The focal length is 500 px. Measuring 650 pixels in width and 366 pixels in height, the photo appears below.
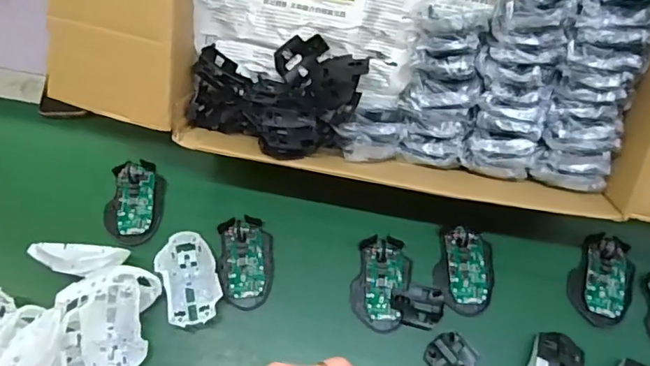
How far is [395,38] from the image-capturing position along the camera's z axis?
0.59m

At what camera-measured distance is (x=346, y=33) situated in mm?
580

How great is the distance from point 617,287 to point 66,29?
71.4cm

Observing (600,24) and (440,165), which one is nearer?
(600,24)

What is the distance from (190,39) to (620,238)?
1.924ft

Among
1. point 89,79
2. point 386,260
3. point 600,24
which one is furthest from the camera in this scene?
point 386,260

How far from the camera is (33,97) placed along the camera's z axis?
746 millimetres

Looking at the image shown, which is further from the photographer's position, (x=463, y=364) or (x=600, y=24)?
(x=463, y=364)

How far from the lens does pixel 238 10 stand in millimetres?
588

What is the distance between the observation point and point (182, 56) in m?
0.55

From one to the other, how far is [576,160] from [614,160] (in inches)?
1.66

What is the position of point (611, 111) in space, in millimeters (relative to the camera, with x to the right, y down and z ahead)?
(297, -74, 524)

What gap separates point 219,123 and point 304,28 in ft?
0.48

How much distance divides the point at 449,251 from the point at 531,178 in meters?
0.14

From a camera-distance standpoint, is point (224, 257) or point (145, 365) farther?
point (224, 257)

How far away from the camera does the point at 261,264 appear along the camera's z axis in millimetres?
635

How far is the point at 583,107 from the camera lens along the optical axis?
1.757 ft

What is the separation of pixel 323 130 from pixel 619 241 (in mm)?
409

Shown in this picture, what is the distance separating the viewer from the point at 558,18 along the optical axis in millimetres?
501

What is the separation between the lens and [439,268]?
2.098 ft

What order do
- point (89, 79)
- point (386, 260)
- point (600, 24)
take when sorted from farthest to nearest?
1. point (386, 260)
2. point (89, 79)
3. point (600, 24)

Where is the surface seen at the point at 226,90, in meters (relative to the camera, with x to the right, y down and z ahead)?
(-0.121, -0.114, 0.619)

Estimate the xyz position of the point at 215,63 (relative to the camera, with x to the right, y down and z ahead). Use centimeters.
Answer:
(-12.7, -13.8, 58.6)
